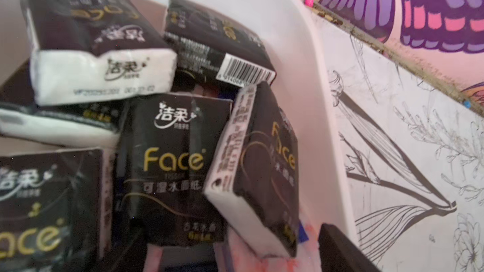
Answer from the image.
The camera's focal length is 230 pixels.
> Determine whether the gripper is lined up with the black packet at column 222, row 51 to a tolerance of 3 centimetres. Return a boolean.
false
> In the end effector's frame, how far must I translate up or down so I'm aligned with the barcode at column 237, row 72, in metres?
You'd move 0.052 metres up.
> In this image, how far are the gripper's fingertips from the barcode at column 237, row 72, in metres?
I estimate 0.074 metres.
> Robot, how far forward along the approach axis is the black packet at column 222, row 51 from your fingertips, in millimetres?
Close to 51 millimetres.
